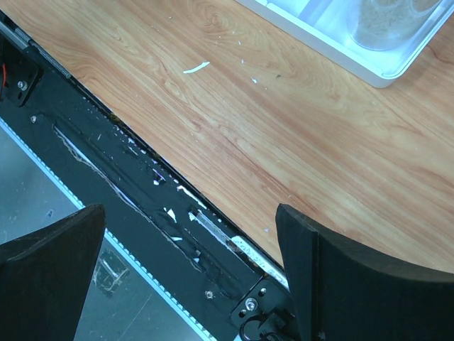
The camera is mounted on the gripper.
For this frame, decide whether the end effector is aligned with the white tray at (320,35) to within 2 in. no
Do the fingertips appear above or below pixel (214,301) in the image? above
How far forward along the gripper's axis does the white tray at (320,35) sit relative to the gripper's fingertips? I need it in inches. 7.2 in
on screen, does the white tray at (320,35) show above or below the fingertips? above
